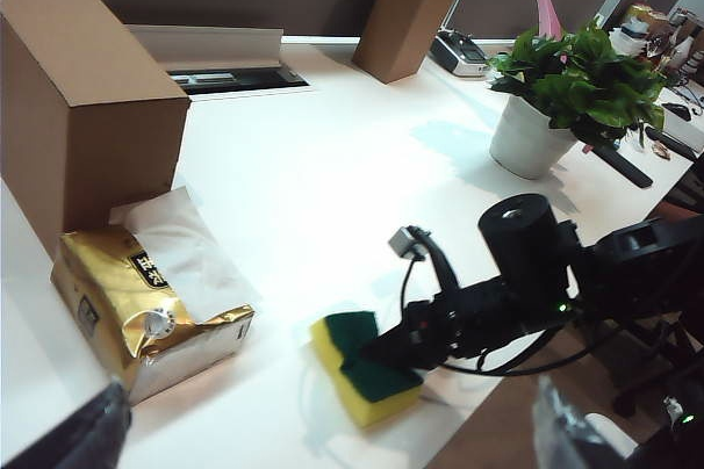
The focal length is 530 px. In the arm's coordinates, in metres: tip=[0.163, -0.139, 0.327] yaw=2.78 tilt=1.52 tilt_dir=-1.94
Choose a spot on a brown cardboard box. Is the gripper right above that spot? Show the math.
Brown cardboard box: at (94, 115)
Where the gripper would land: below the picture
Offset right in the picture: about -0.165 m
Offset up in the picture: about 0.285 m
Picture right, in the arm's axes = (cos(yaw), sin(yaw)) = (cos(2.78), sin(2.78)) = (-0.935, 0.354)
Picture up, in the arm's axes = (-sin(yaw), cos(yaw)) = (-0.354, -0.935)
Move = offset right * picture right + offset up * picture up = -0.165 * (-0.935, 0.354) + 0.285 * (-0.354, -0.935) = (0.053, -0.325) m
Target = tip + move = (0.163, -0.139) + (0.053, -0.325) = (0.216, -0.464) m
Length of the move = sqrt(0.053^2 + (-0.325)^2) = 0.329 m
Lined up (within 0.02 m)? 0.329 >= 0.02, so no
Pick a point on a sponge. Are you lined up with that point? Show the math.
Sponge: at (375, 390)
Where the gripper would land: below the picture
Offset right in the picture: about 0.102 m
Offset up in the picture: about 0.237 m
Picture right, in the arm's axes = (cos(yaw), sin(yaw)) = (cos(2.78), sin(2.78)) = (-0.935, 0.354)
Picture up, in the arm's axes = (-sin(yaw), cos(yaw)) = (-0.354, -0.935)
Move = offset right * picture right + offset up * picture up = 0.102 * (-0.935, 0.354) + 0.237 * (-0.354, -0.935) = (-0.179, -0.185) m
Target = tip + move = (0.163, -0.139) + (-0.179, -0.185) = (-0.016, -0.324) m
Length of the move = sqrt((-0.179)^2 + (-0.185)^2) = 0.257 m
Lined up (within 0.02 m)? 0.257 >= 0.02, so no
